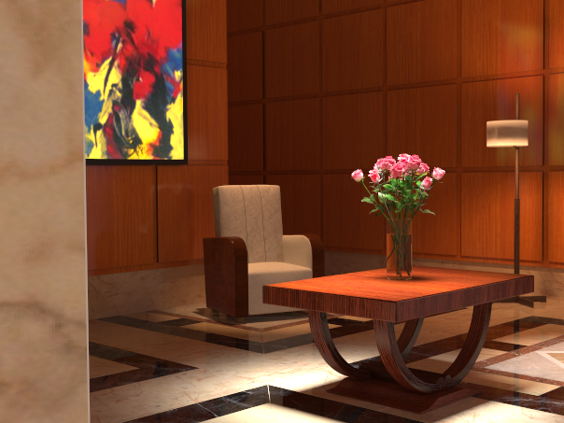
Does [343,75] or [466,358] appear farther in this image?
[343,75]

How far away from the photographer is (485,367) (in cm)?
453

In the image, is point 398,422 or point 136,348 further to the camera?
point 136,348

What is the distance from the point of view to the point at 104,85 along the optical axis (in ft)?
19.2

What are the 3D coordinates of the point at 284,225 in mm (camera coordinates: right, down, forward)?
(21, 153, 9101)

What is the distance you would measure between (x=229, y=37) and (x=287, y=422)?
6.77 m

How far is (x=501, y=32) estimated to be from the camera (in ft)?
24.1

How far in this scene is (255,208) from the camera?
633cm

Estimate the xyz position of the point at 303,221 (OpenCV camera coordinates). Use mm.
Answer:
(229, 110, 8910)

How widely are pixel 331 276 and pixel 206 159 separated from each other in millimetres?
2832

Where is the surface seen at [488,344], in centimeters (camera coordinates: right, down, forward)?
(125, 80, 515)

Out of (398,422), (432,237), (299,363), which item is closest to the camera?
(398,422)

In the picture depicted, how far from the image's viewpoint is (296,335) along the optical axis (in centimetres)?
538

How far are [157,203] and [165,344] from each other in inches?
62.4

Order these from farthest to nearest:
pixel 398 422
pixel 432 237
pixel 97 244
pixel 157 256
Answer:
pixel 432 237, pixel 157 256, pixel 97 244, pixel 398 422

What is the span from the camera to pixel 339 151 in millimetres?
8561

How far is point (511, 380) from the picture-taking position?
4.25m

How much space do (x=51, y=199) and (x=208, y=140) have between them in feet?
21.3

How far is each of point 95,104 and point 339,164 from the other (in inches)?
133

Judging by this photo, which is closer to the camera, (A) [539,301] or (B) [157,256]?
(B) [157,256]

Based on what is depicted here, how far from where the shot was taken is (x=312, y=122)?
28.8 ft

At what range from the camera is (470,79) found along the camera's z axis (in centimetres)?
757

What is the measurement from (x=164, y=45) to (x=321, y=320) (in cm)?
324
